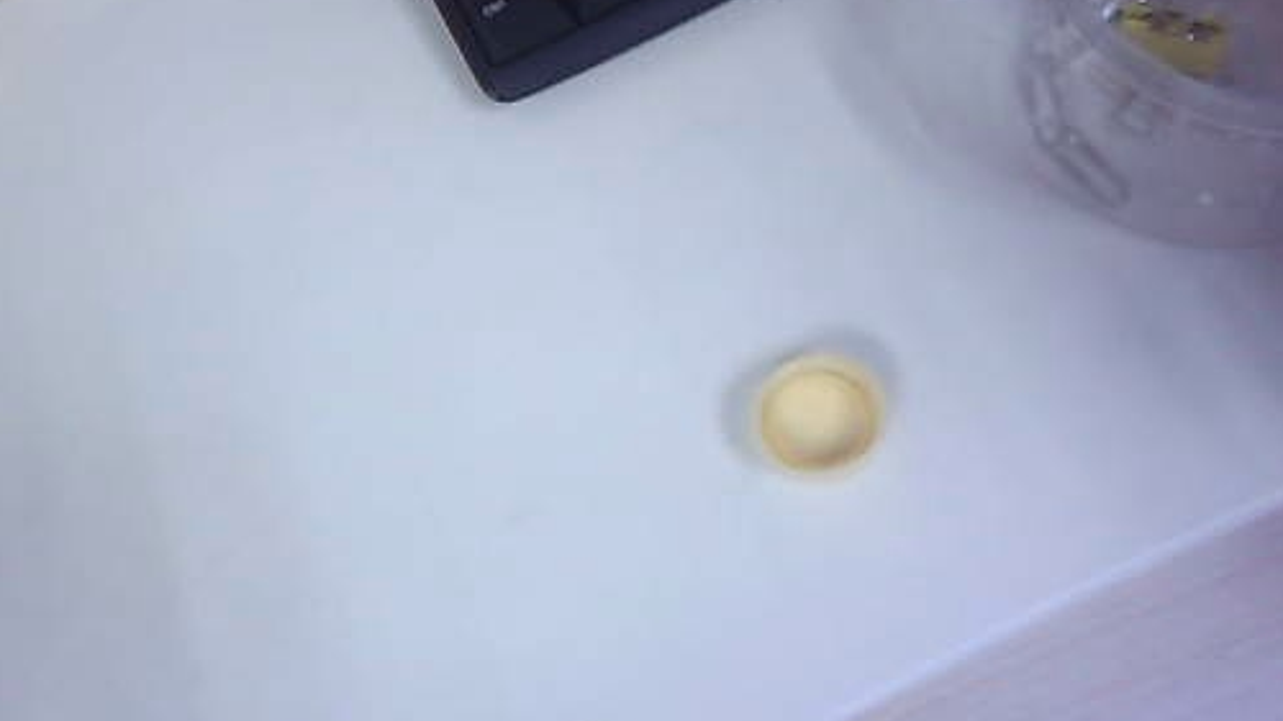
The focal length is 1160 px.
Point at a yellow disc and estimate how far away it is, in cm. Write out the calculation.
Position in the image: (819, 411)
Opposite edges: (758, 413), (883, 413)
Size in the image = 883 - 758 = 125 px
Physical size ~ 3.2 cm
Depth = focal length * physical size / size in the image = 1160 * 3.2 / 125 = 29.7 cm
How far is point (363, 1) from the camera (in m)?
0.393
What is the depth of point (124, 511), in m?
0.345
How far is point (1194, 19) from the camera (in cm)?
31.8
